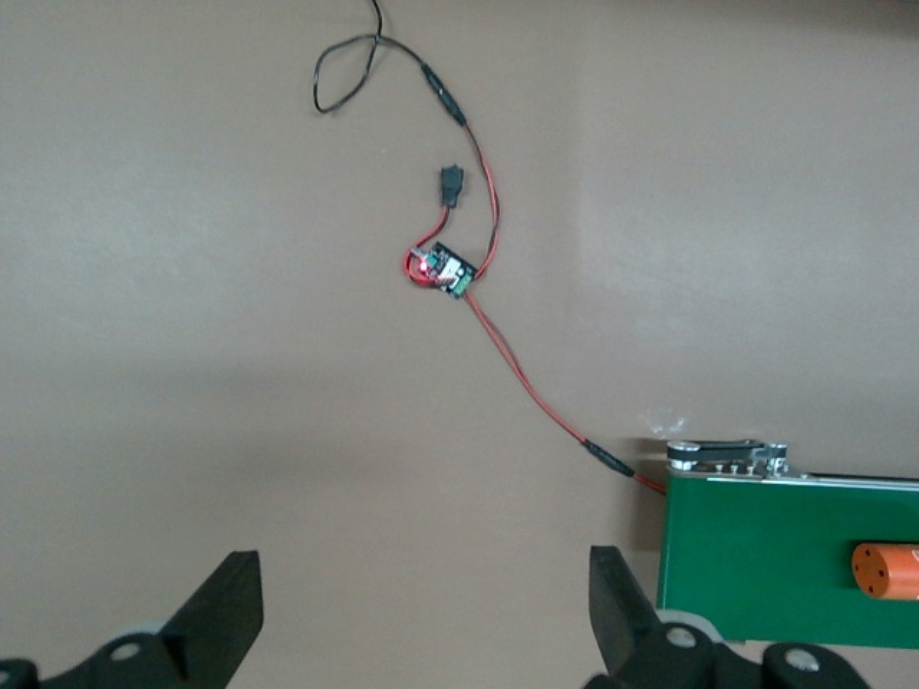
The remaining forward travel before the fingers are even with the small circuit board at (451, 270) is 382 millimetres.
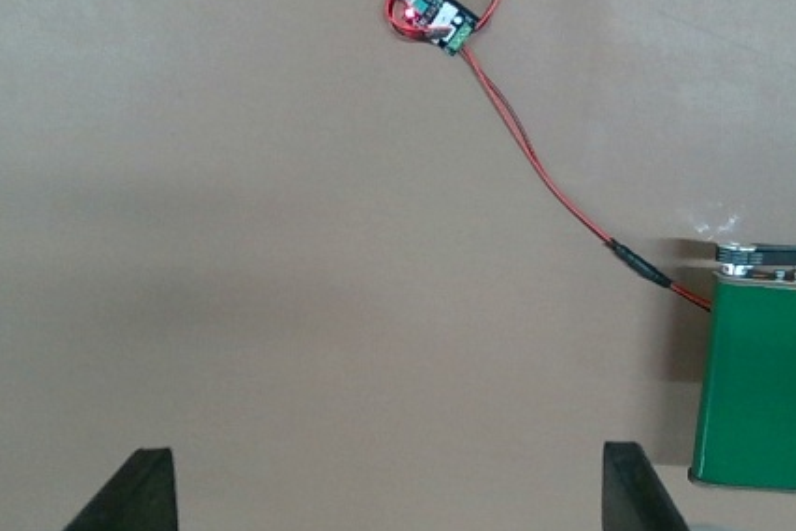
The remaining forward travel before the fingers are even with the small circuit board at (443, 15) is 394 millimetres.
